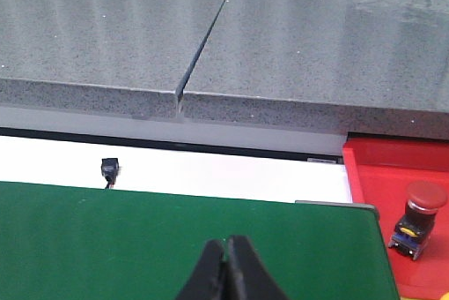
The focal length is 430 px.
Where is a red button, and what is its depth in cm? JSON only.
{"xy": [429, 195], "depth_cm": 41.8}
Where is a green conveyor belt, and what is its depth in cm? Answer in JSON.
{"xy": [37, 252], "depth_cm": 35.7}
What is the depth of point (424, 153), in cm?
56.3
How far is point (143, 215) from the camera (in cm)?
39.5
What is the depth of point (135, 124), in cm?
59.3
